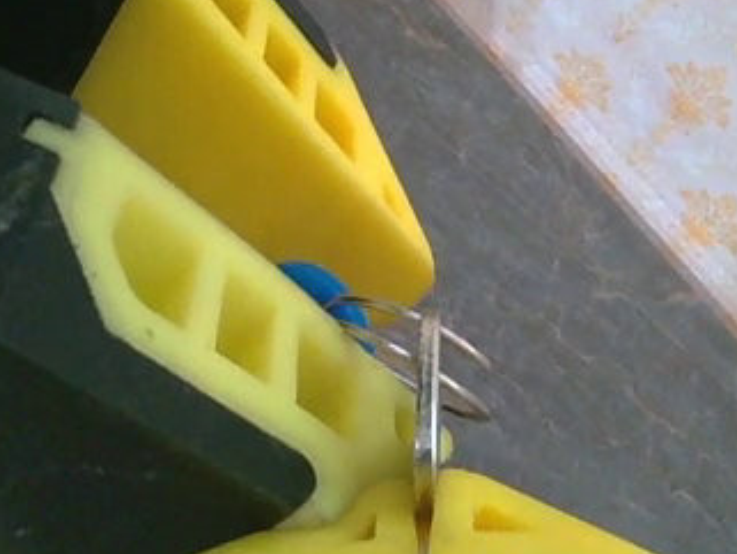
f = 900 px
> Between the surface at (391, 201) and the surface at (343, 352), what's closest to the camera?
Between the surface at (391, 201) and the surface at (343, 352), the one closer to the camera is the surface at (343, 352).
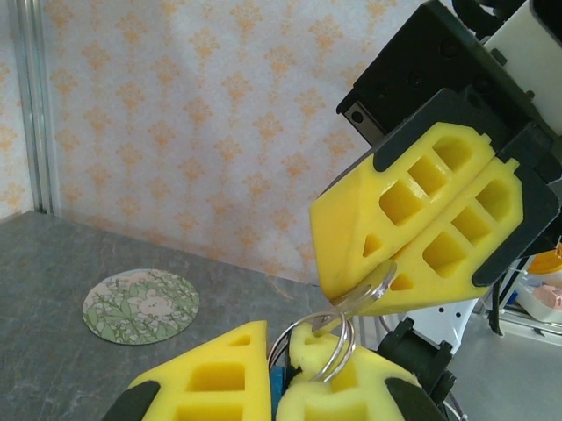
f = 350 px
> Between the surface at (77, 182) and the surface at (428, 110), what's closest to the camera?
Between the surface at (77, 182) and the surface at (428, 110), the one closer to the camera is the surface at (428, 110).
